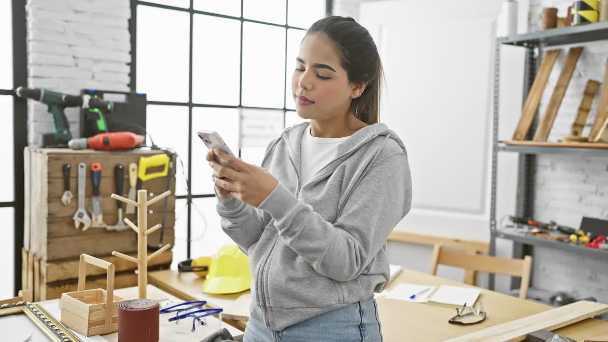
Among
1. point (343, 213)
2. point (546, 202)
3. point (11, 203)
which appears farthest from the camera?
point (546, 202)

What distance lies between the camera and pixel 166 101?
334 centimetres

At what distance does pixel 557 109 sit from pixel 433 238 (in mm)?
1099

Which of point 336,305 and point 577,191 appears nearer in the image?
point 336,305

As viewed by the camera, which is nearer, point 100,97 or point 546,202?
point 100,97

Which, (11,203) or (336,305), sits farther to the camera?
(11,203)

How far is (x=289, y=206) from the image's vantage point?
0.92 m

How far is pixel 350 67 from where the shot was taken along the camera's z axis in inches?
44.5

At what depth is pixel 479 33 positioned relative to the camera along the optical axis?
10.8ft

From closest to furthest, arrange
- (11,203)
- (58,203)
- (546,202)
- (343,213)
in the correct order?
(343,213), (58,203), (11,203), (546,202)

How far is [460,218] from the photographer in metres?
3.42

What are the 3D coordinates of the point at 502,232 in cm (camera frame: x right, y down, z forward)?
(117, 36, 313)

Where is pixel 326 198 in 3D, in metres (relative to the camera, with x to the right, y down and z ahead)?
(0.04, 0.05, 1.05)

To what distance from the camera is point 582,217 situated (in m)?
3.11

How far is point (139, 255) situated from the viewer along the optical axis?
70.7 inches

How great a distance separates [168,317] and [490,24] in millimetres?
2615

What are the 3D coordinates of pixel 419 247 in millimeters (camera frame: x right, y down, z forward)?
(787, 521, 3643)

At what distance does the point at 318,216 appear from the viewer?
936 millimetres

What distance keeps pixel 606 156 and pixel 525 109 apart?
20.9 inches

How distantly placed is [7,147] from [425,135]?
96.4 inches

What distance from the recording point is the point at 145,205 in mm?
1812

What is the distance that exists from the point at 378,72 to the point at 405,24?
248 cm

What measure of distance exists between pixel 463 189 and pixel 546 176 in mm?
502
